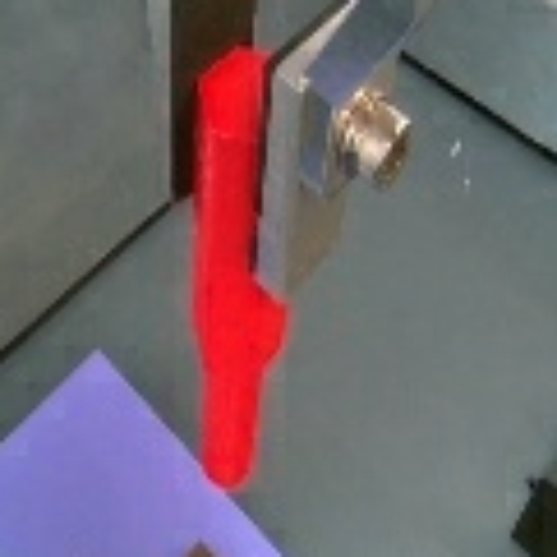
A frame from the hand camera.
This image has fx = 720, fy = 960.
Camera-to-pixel 430,273 range?
a: 17 cm
b: 50 cm
c: 10 cm
d: 29 cm
b
From the camera, how far is pixel 255,273?
a: 5 cm
b: 9 cm
c: 15 cm
d: 26 cm
c
camera to pixel 296,29 distance pls
a: 59 cm
b: 111 cm
c: 211 cm
a
From the camera, how far is pixel 20,227?
a: 72 cm
b: 44 cm
b
Can you tell how far pixel 71,430 is from the camera?
a: 13 cm
b: 21 cm
c: 8 cm
d: 35 cm
d
Camera-to-pixel 485,416 range?
a: 18 cm
b: 28 cm
c: 44 cm
c
How far is pixel 255,273 located from pixel 71,430?
a: 3 cm
b: 22 cm
c: 11 cm
d: 6 cm
b
